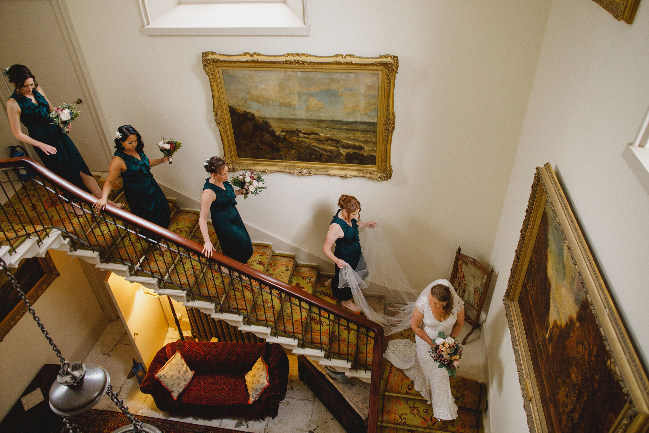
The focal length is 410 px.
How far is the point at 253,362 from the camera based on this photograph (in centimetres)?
590

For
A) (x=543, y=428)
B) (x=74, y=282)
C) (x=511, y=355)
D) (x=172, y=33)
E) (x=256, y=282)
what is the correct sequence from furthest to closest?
(x=74, y=282) > (x=256, y=282) > (x=172, y=33) > (x=511, y=355) > (x=543, y=428)

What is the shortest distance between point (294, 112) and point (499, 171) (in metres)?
2.34

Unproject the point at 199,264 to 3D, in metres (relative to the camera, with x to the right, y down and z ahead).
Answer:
(-1.52, 0.59, 4.96)

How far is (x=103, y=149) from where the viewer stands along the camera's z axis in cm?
554

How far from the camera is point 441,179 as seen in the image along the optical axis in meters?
4.66

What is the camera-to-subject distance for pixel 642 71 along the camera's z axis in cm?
185

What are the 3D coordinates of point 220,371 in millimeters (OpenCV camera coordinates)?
(-1546, 2296, 6023)

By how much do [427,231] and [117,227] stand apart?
370cm

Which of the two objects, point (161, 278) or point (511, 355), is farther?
point (161, 278)

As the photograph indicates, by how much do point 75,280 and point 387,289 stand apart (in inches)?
196

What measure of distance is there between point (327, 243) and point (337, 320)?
1.13 meters

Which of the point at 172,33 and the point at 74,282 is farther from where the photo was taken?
the point at 74,282

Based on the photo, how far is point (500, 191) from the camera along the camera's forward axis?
454 centimetres

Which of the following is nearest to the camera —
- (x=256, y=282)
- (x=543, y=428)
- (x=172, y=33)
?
(x=543, y=428)

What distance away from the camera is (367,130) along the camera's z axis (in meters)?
4.54

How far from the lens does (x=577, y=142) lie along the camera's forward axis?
2.57 m

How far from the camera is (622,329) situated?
5.91ft

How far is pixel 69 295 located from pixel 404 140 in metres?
5.68

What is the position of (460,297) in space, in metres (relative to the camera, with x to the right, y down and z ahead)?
(1.72, 1.02, 5.14)

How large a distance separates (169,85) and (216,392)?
408 cm

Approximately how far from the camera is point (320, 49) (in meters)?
4.17
